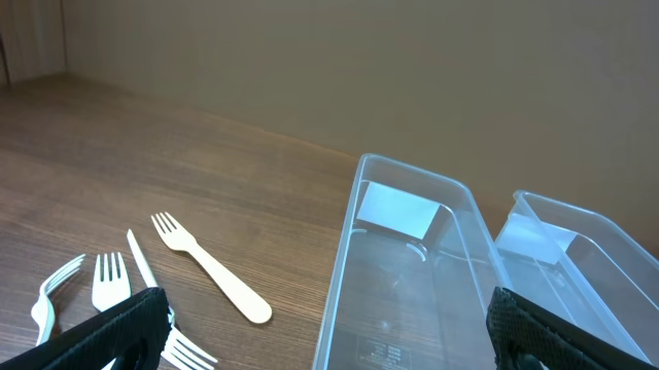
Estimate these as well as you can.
What's the distance from my viewpoint to pixel column 394, row 214, in centimetres? Just the number.
42.3
Which object has the greater depth, pixel column 610, row 246 or pixel column 584, row 189?
pixel column 584, row 189
How far do you reckon pixel column 342, row 118 is from pixel column 270, row 108, in centimetres? Just the number.
13.3
I want to know how far pixel column 394, row 214 is from pixel column 184, row 63. (in centimetres) Just the number.
45.5
Length of the straight line joining pixel column 584, row 189 and pixel column 227, row 82, in centimetres? Just the number.
68.5
At what distance from the camera does pixel column 270, row 108 appear, in centimetres? Just the number.
61.0
How far does the camera sit from pixel column 227, row 82, in centimetres? Just the number.
59.6
